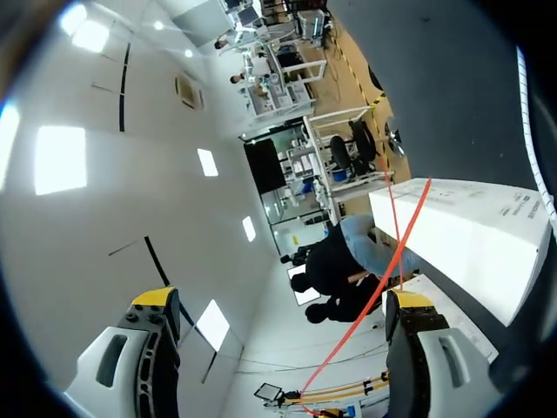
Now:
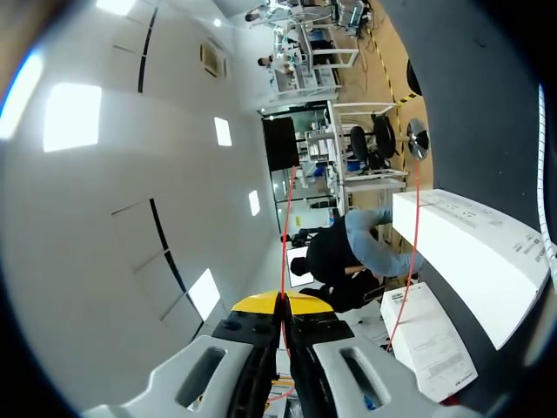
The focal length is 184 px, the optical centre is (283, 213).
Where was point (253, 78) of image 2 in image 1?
[230, 105]
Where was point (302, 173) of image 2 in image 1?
[290, 192]
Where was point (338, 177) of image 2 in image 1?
[325, 189]
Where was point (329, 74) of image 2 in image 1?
[302, 89]
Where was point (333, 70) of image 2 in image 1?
[306, 84]
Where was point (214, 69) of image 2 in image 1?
[191, 100]
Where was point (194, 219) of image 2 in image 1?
[191, 253]
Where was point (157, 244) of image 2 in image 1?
[158, 280]
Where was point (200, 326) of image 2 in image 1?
[214, 357]
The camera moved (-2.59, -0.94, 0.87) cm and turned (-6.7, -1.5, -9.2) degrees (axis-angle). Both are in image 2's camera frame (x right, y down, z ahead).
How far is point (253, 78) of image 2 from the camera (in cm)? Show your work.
In image 1: (230, 105)
Lens distortion: too large to triangulate
Depth by eye: about 372.6 cm
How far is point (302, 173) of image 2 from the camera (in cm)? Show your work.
In image 1: (290, 192)
Lens distortion: small
With the camera's turn undone = (290, 192) rotated by (6.7, 1.5, 9.2) degrees = (300, 172)
Disparity in x = 300 - 302 = -2 px, too small to triangulate
Depth by eye: about 299.5 cm
